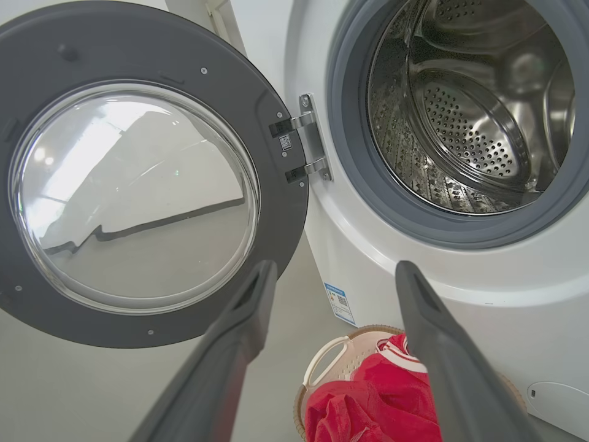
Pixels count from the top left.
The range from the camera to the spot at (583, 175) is 23.3 centimeters.
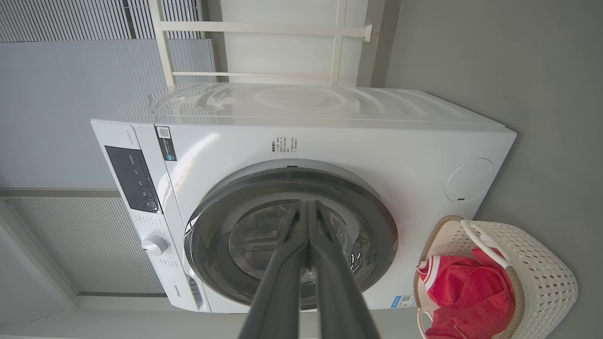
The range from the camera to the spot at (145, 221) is 47.6 centimeters.
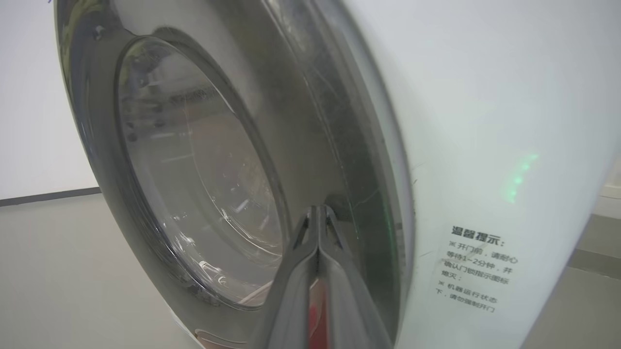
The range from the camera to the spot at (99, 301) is 67.6 centimeters.
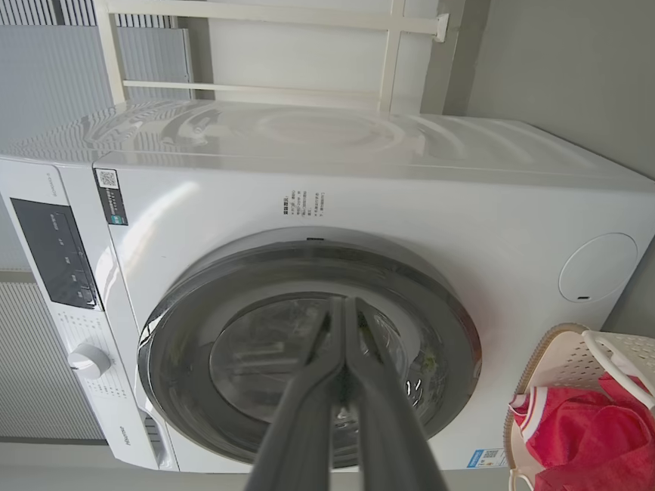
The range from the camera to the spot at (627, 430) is 37.1 centimeters.
